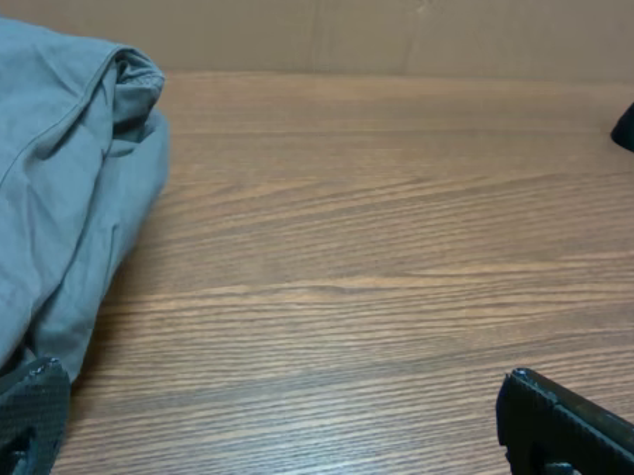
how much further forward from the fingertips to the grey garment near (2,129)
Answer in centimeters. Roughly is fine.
13 cm
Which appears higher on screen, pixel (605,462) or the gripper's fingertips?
the gripper's fingertips
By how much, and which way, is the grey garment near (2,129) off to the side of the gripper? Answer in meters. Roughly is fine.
0.13 m left
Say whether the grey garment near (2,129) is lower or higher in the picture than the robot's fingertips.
higher
